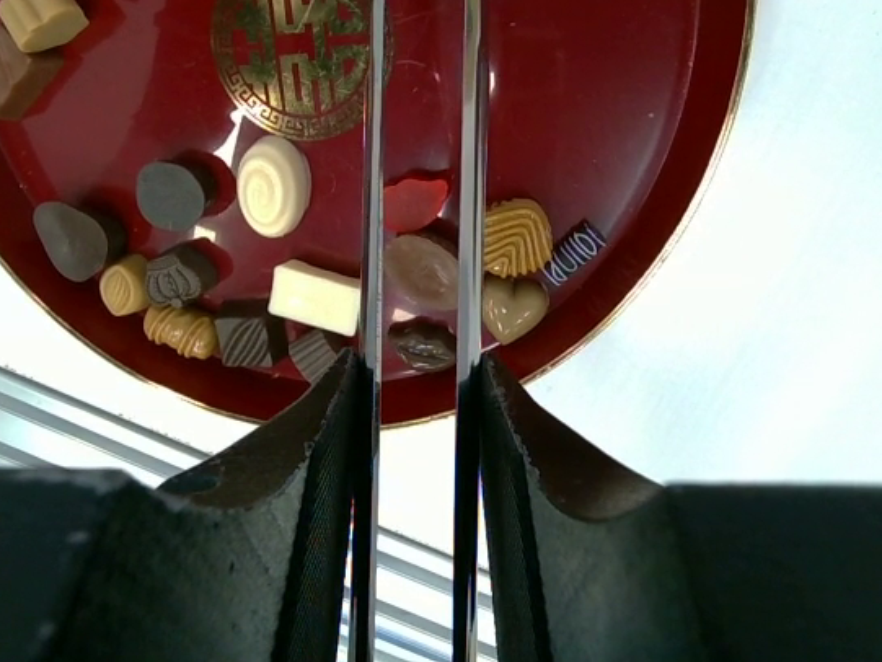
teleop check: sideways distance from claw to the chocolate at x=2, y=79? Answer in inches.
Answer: Just about 6.3 in to the left.
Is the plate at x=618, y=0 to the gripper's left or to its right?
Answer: Confirmed: right.
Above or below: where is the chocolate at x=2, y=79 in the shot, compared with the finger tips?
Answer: In the shot, the chocolate at x=2, y=79 is above the finger tips.
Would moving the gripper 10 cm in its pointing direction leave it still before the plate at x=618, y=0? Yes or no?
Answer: Yes
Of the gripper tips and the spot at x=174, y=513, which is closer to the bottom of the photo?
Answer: The spot at x=174, y=513 is closer to the bottom edge than the gripper tips.
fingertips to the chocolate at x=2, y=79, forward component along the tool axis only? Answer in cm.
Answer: Approximately 13.0 cm.
